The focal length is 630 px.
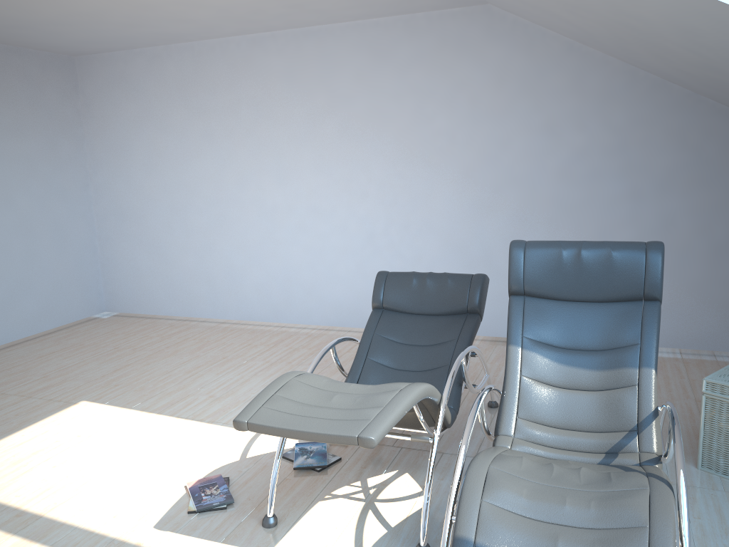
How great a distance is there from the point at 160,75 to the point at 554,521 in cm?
602

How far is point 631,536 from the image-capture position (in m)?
2.00

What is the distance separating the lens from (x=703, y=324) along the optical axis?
5.16 meters

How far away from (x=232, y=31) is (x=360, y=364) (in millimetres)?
3804

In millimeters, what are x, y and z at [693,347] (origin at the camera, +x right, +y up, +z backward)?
(2715, -615, -5218)

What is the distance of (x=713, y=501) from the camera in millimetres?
3068

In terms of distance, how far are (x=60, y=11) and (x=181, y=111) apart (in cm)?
173

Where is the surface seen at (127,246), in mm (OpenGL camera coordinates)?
(-2694, 304, -7186)

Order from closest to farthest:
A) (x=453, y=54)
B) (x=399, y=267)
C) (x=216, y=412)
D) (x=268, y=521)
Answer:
(x=268, y=521)
(x=216, y=412)
(x=453, y=54)
(x=399, y=267)

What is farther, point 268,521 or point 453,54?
point 453,54

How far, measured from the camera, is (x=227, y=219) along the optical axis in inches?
261

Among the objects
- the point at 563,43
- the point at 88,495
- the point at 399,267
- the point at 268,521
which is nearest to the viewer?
the point at 268,521

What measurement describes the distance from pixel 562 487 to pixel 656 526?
347 mm

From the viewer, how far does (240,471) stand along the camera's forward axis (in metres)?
3.56

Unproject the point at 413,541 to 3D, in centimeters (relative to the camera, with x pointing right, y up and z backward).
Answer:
(22, -121, -284)

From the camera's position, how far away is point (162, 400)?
184 inches

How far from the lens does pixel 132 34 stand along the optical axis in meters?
5.93

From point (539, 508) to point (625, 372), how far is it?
99 cm

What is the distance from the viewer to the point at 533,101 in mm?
5320

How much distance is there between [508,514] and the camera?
2.15 metres

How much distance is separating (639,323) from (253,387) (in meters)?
2.94

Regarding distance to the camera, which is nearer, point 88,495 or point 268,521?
point 268,521
